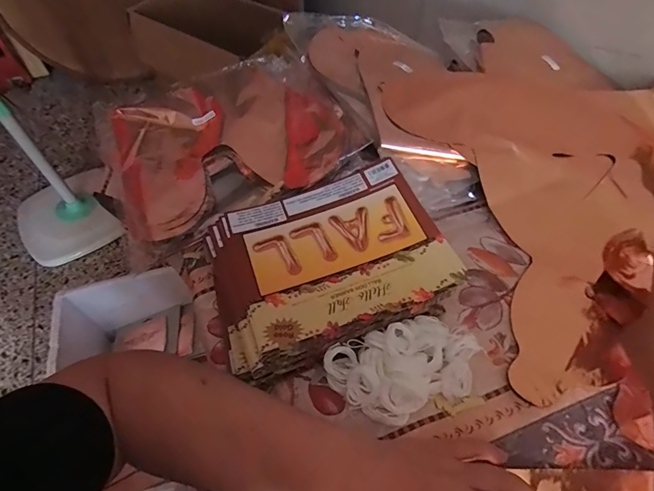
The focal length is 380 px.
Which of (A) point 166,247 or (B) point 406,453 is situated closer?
(B) point 406,453

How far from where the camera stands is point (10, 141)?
140.5cm

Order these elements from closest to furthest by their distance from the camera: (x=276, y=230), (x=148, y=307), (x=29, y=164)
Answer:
(x=276, y=230), (x=148, y=307), (x=29, y=164)

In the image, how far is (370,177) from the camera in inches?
16.54

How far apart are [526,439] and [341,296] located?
193 mm

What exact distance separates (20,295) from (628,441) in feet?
4.574

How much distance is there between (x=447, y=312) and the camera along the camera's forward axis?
1.226 feet

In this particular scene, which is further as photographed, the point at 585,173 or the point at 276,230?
the point at 585,173

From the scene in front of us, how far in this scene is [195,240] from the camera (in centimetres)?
42.0

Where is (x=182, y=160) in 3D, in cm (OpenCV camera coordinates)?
(-16.9, -9.9, 44.9)

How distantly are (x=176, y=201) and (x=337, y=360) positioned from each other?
0.247 metres

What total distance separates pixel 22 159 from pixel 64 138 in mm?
160

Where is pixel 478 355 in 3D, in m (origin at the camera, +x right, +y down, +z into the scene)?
(0.140, 0.101, 0.351)

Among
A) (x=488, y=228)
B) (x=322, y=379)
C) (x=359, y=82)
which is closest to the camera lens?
(x=322, y=379)

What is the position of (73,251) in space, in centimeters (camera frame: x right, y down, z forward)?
(-78.5, 1.9, 119.4)

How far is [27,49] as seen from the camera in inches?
59.58

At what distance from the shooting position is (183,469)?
27.8 centimetres

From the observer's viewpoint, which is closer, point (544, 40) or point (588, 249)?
point (588, 249)

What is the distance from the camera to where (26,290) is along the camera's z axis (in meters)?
1.128

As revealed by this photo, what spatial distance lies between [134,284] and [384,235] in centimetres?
72.0

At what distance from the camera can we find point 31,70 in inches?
63.65

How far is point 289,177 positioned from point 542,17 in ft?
1.714

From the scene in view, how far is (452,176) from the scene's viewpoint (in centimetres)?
43.2
